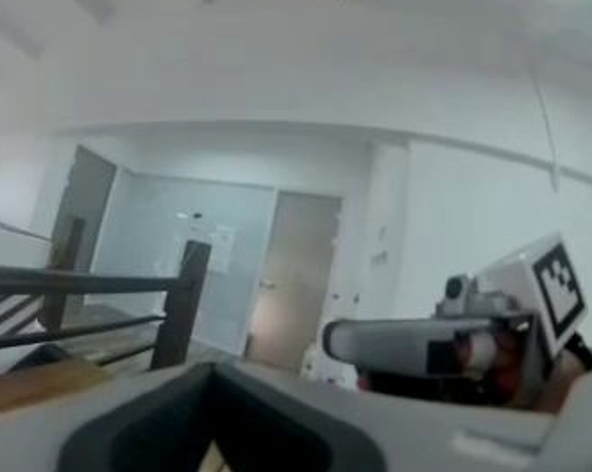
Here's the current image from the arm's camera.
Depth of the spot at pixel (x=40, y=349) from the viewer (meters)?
1.583 m.
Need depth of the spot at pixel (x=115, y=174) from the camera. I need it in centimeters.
It's about 377.8 cm away.
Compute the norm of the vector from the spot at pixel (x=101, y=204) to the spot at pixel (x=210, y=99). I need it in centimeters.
Best guess: 302.9 cm.
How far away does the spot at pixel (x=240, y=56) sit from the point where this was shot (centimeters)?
The spot at pixel (x=240, y=56) sits about 197.7 cm away.
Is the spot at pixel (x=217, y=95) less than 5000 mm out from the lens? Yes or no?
yes
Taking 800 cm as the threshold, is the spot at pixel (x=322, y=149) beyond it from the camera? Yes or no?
no
